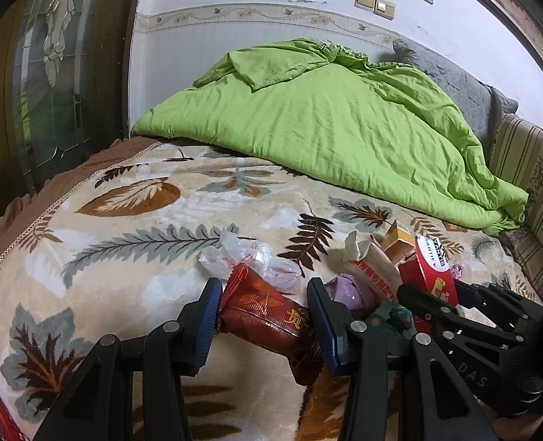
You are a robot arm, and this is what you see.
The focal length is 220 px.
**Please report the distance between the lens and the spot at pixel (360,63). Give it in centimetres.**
63.2 cm

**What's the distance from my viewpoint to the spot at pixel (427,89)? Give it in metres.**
0.537 m

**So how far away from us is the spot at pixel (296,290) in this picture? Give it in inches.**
8.8 in

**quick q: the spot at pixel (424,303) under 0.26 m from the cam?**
yes

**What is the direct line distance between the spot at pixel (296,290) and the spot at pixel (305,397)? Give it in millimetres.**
112 mm

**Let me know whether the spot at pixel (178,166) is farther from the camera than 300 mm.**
yes

